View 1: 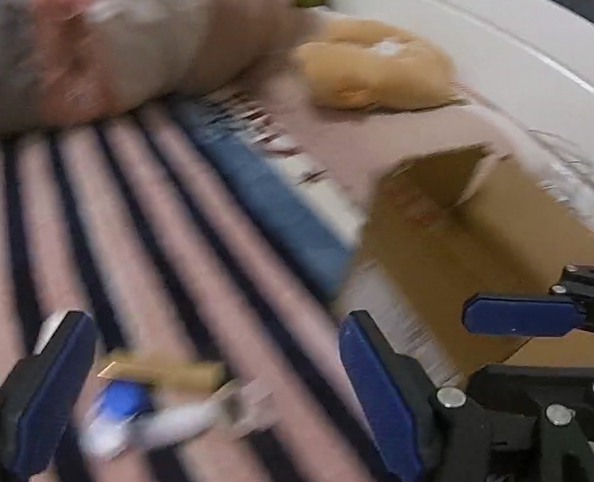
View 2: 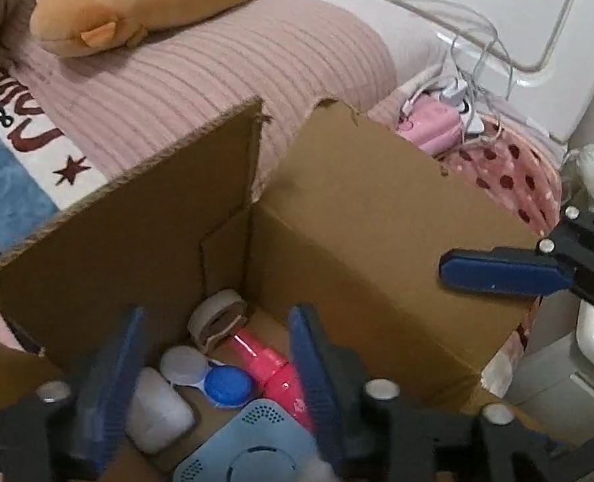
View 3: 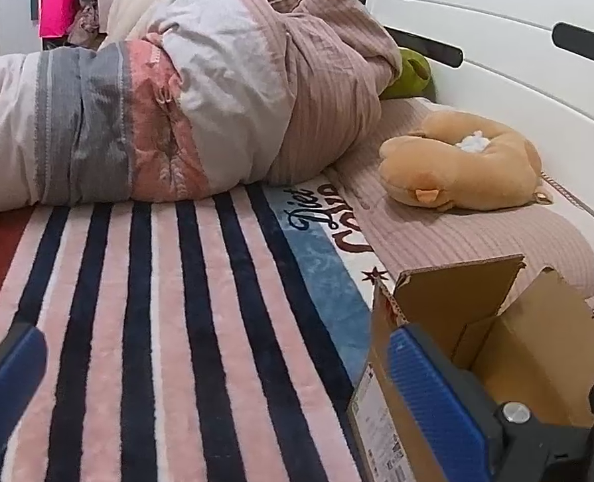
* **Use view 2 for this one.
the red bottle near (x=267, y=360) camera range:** 0.248 meters
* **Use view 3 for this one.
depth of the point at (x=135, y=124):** 0.556 meters
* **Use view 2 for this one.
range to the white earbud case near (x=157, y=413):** 0.219 meters
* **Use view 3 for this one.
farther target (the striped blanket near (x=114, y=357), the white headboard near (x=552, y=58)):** the white headboard
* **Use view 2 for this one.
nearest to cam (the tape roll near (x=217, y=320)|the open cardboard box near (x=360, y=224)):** the open cardboard box
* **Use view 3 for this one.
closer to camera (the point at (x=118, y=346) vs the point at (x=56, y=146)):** the point at (x=118, y=346)
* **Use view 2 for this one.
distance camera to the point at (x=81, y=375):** 0.080 meters
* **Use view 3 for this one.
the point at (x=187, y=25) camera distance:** 0.545 meters
